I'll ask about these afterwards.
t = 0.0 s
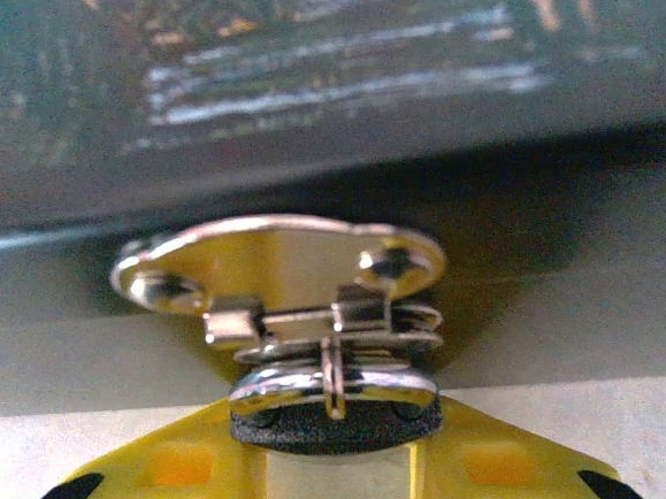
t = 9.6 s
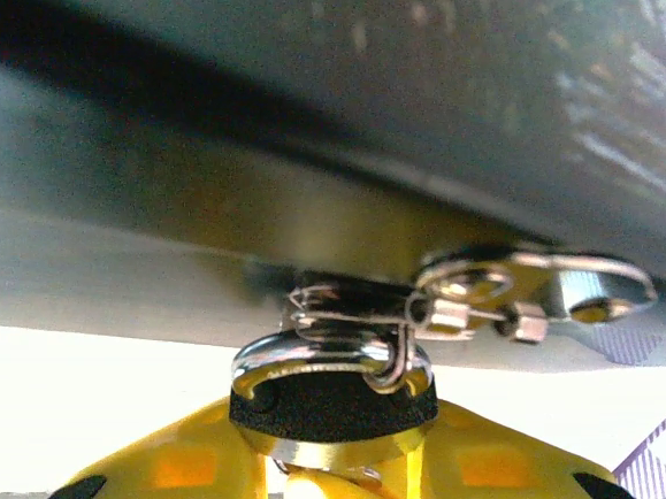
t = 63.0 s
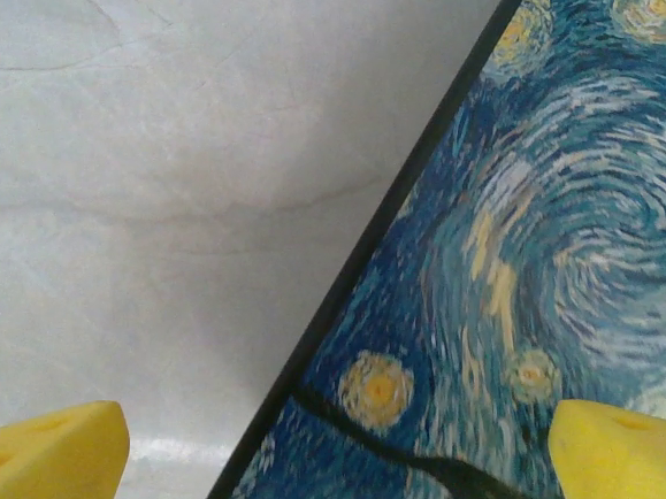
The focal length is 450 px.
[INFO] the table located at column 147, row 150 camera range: 16.3 cm
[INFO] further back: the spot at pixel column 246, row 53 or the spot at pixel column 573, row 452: the spot at pixel column 246, row 53
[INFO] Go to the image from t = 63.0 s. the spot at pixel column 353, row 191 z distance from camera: 18.7 cm
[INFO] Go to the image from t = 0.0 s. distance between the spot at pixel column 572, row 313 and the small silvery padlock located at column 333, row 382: 3.5 cm
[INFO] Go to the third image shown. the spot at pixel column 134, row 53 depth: 15.7 cm
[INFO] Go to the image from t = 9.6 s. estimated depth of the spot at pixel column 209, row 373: 26.8 cm
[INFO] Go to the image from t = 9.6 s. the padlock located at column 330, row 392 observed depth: 7.1 cm
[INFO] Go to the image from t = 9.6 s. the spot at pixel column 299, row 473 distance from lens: 10.9 cm
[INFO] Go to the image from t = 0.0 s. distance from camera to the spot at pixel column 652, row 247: 4.9 cm
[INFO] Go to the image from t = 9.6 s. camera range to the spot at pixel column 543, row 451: 6.8 cm
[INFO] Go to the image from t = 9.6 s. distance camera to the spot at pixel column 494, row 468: 6.8 cm
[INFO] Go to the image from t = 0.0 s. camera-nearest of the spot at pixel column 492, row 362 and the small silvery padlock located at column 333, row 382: the small silvery padlock located at column 333, row 382
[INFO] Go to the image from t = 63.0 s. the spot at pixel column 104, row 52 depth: 15.5 cm
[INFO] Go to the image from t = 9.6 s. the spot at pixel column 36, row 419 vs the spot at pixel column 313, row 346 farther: the spot at pixel column 36, row 419
